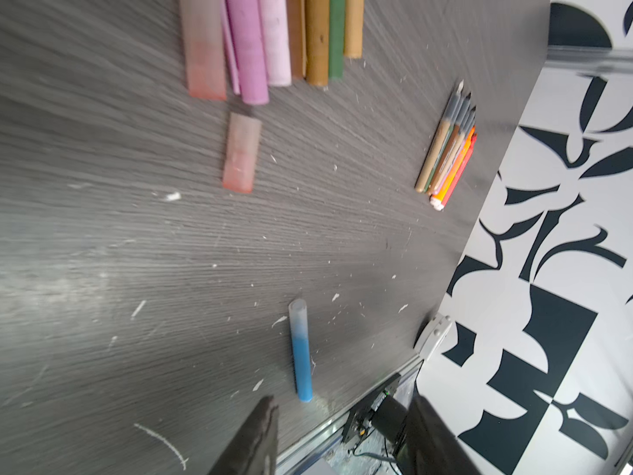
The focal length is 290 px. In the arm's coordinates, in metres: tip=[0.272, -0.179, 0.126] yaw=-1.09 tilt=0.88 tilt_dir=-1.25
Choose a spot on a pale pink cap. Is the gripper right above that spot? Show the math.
Pale pink cap: pixel (245, 127)
Going straight down, the gripper lands at: (170, 267)
Gap right in the picture ≈ 0.052 m
Gap up in the picture ≈ 0.060 m
Picture right, in the arm's axes = (cos(yaw), sin(yaw)) = (cos(-1.09), sin(-1.09)) = (0.462, -0.887)
Picture up, in the arm's axes = (-sin(yaw), cos(yaw)) = (0.887, 0.462)
Move = gap right · picture right + gap up · picture up = 0.052 · (0.462, -0.887) + 0.060 · (0.887, 0.462) = (0.077, -0.018) m
Goal = tip + move = (0.272, -0.179) + (0.077, -0.018) = (0.349, -0.197) m
Distance to move = √(0.077² + (-0.018)²) = 0.079 m
Lined up (within 0.02 m)? 0.079 ≥ 0.02, so no
